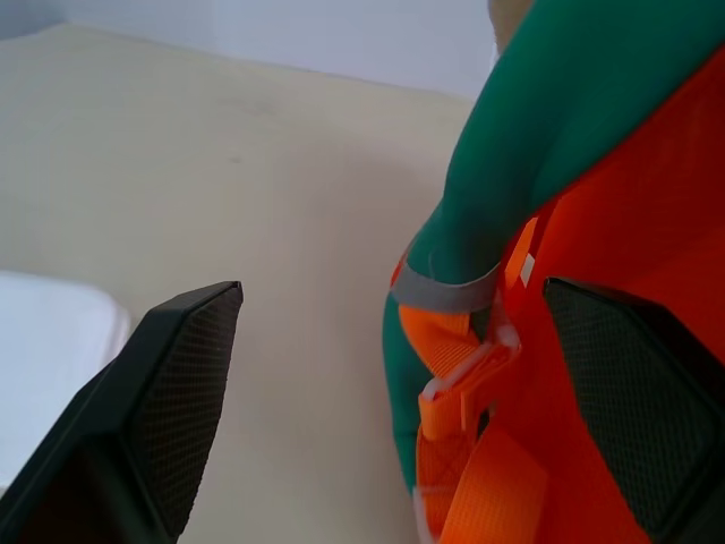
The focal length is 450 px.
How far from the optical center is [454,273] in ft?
0.364

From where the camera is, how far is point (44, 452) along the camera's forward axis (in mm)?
55

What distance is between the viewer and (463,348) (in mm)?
121

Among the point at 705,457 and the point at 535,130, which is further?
the point at 535,130

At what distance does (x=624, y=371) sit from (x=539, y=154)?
4.3cm

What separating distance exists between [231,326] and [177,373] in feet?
0.103

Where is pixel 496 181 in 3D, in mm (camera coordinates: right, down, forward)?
(29, -19, 92)

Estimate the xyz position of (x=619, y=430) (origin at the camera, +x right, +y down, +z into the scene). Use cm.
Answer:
(4.5, 2.7, 7.6)

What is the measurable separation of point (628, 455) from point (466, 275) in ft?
0.167

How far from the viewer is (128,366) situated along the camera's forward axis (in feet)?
0.209

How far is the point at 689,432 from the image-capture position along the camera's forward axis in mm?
62

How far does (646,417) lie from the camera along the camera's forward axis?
0.070 metres

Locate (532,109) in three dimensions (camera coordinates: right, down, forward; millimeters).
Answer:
(33, -30, 83)

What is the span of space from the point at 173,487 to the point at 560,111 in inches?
3.60

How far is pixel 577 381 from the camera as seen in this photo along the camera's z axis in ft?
0.300

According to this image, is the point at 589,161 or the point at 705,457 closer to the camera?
the point at 705,457

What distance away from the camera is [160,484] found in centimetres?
6.3

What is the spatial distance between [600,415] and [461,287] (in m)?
0.043

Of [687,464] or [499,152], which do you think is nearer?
[687,464]

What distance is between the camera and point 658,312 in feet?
0.239

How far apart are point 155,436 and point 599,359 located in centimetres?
7.6
